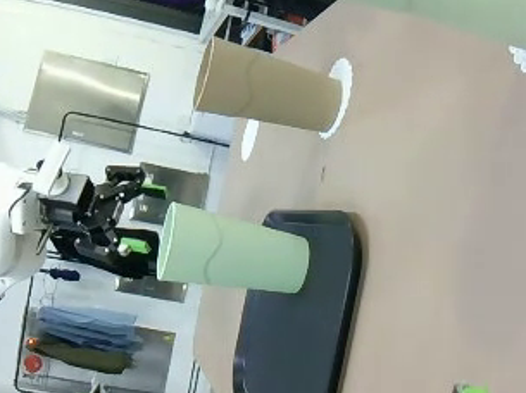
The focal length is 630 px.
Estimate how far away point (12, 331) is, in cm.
425.1
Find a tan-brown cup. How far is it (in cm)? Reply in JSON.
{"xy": [242, 83], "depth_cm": 64.9}
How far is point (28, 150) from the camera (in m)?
4.272
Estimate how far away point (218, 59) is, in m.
0.638
